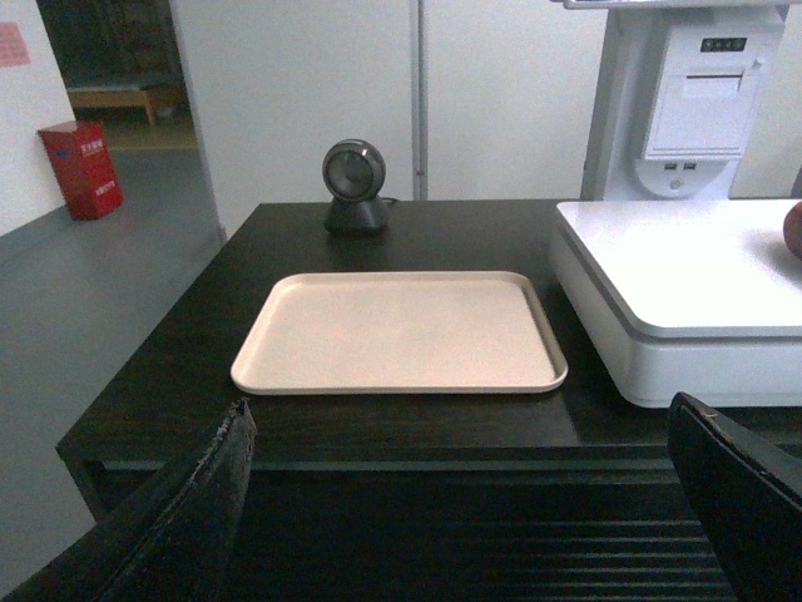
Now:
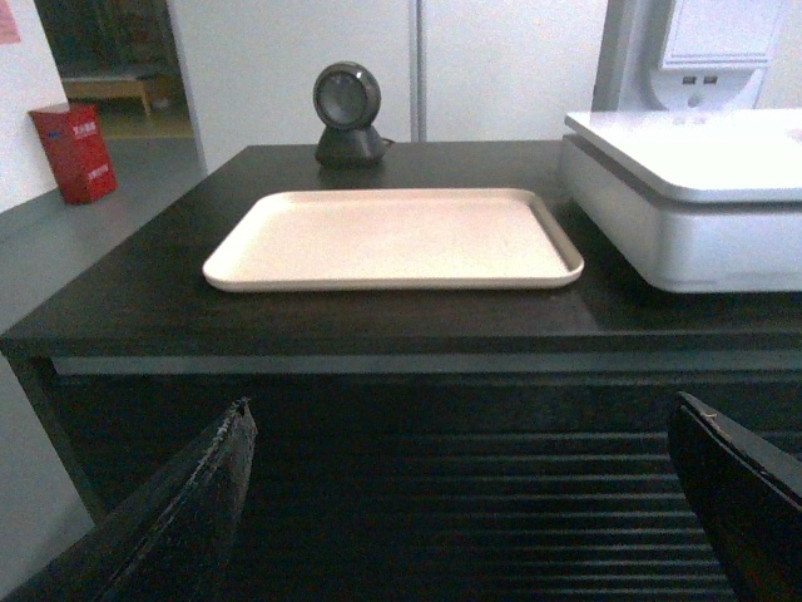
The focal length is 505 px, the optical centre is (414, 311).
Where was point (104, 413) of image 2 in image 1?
hidden
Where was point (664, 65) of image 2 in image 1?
[647, 157]
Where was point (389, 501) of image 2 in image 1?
[396, 575]
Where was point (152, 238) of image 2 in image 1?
[180, 325]
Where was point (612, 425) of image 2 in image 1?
[590, 516]
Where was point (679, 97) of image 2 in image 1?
[662, 180]
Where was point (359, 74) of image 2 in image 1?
[364, 152]
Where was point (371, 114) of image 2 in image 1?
[376, 187]
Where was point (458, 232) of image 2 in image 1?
[457, 322]
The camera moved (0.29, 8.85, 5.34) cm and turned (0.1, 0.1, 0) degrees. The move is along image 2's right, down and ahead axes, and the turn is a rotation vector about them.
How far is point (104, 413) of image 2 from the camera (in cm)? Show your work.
Match in image 1: hidden, so can't triangulate
Estimated depth ~ 37.1 cm
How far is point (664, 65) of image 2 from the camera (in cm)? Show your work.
Match in image 1: (647, 157)
Lens distortion: small
With the camera's turn undone = (647, 157) rotated by (-0.1, -0.1, 0) degrees = (646, 158)
Disparity in y = 158 - 65 = 93 px
Pixels from centre = 158 - 311 = -153 px
Depth = (focal length * move down - pixels from centre * move ahead) / disparity = (505 * 8.85 - (-153) * 5.34) / 93 = (4469.25 - (-817.02)) / 93 = 5286.27 / 93 = 56.8 cm
